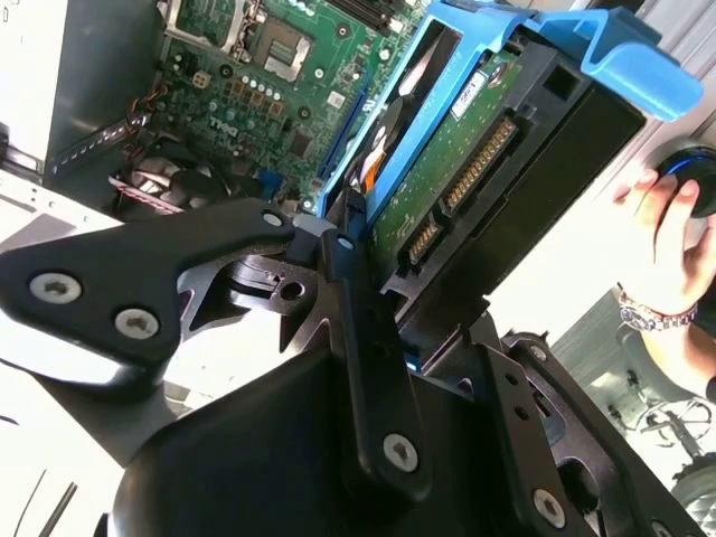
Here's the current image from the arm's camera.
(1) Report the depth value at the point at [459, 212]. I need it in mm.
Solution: 104 millimeters
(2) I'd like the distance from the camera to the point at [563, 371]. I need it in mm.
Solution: 116 millimeters
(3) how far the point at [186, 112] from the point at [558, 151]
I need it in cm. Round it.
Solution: 38 centimeters
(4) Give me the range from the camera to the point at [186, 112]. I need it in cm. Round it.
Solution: 40 centimeters
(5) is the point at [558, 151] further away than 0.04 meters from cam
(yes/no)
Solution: yes
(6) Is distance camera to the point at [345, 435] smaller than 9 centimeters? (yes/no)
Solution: yes
